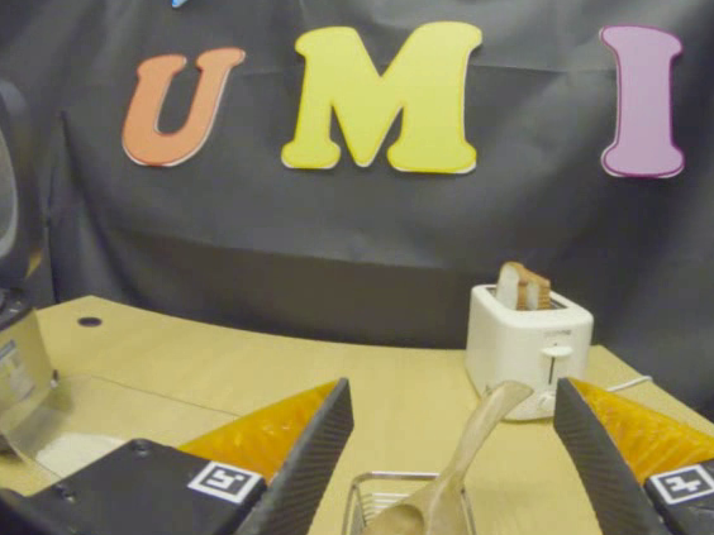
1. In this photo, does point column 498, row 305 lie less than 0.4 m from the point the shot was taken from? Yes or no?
no
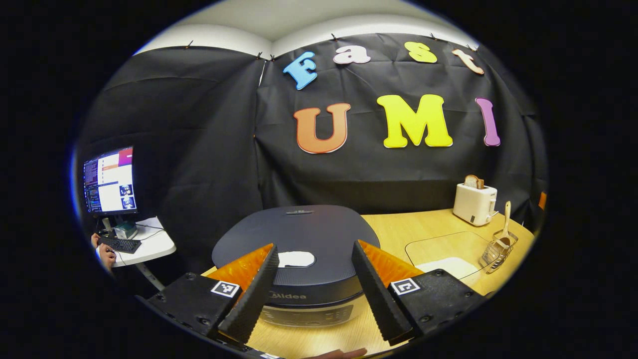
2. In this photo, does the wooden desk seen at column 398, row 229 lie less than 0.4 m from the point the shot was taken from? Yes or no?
no
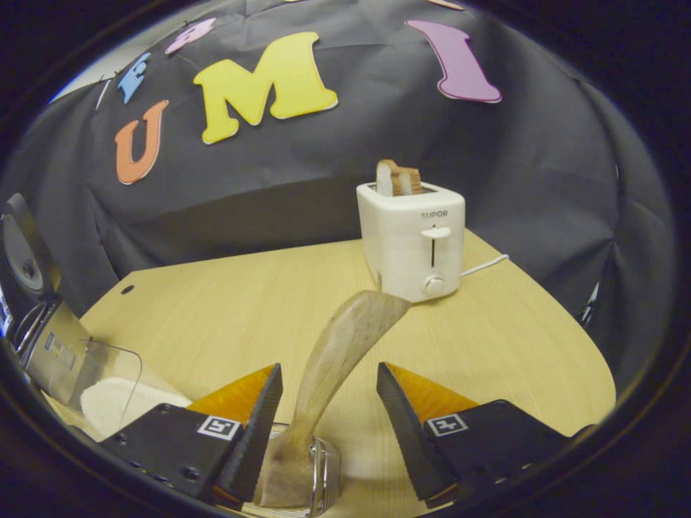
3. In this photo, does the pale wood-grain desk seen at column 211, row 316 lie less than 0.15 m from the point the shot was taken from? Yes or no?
no
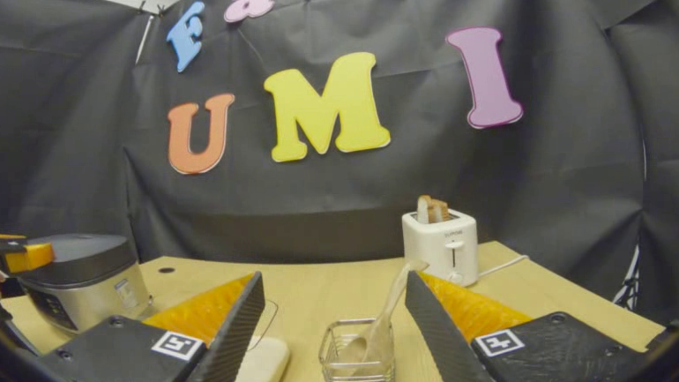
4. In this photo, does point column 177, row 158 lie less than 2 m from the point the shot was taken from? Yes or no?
yes
